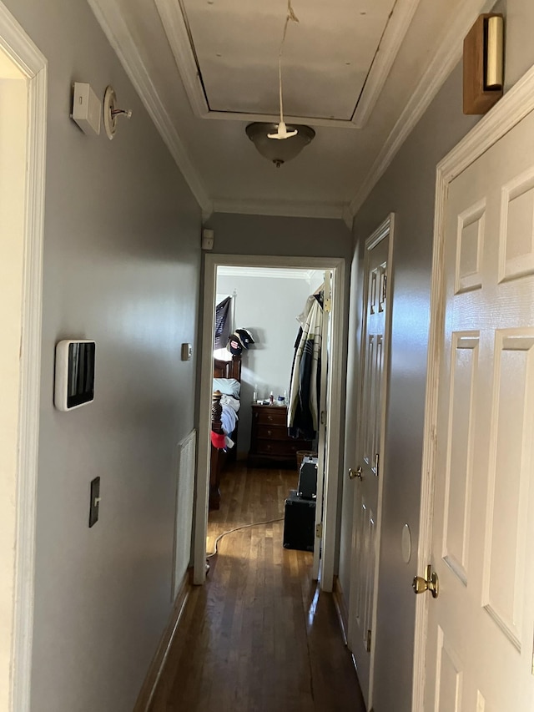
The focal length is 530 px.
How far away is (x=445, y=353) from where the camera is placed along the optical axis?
55.3 inches

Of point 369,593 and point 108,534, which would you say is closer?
point 108,534

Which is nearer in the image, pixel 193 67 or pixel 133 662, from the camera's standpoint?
pixel 193 67

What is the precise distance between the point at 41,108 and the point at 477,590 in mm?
1308

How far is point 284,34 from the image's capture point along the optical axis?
4.72ft

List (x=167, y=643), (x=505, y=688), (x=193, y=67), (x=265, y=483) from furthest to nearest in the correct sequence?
(x=265, y=483)
(x=167, y=643)
(x=193, y=67)
(x=505, y=688)

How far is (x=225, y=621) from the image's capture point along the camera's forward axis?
288 centimetres

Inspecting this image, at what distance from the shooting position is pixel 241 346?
648 cm

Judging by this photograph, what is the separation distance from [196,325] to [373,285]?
44.5 inches

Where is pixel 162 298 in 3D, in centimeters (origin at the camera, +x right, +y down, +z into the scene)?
(-43, -23, 215)

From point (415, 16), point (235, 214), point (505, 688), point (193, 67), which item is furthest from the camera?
point (235, 214)

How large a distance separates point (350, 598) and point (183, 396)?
1338 mm

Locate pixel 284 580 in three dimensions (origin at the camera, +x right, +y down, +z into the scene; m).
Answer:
(0.11, 1.44, 3.38)

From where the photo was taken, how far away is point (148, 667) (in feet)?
7.22

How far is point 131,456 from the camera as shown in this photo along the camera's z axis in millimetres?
1772

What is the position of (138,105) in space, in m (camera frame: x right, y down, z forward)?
(-0.42, -0.81, 1.71)

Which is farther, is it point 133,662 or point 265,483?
point 265,483

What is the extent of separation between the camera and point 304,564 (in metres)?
3.63

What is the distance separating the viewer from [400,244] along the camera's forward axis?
76.9 inches

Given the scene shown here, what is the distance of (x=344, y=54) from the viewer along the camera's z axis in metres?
1.53

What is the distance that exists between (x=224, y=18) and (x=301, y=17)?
0.20 m

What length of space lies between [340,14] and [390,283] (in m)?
0.99

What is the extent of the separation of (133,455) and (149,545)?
0.54 m
